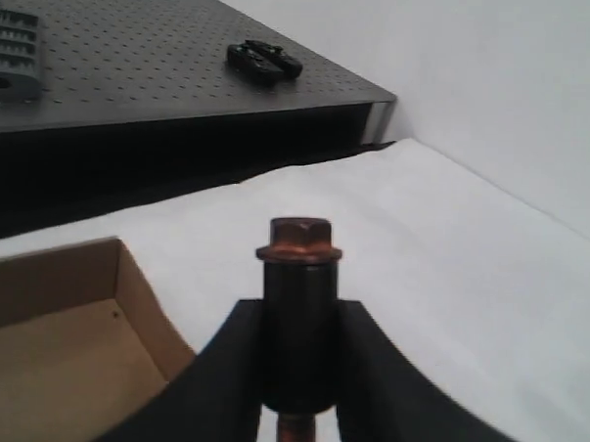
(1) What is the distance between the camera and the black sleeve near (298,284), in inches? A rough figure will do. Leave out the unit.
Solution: 4
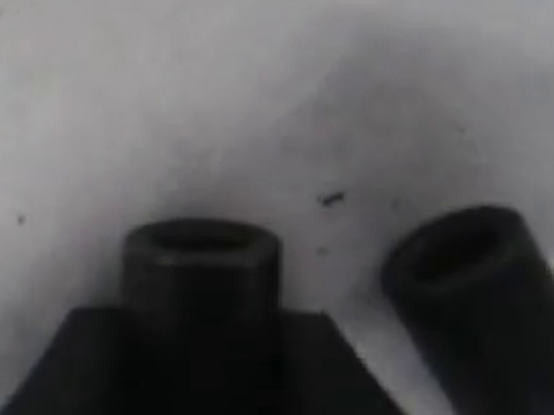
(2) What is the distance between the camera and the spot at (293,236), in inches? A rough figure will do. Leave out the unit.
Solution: 5
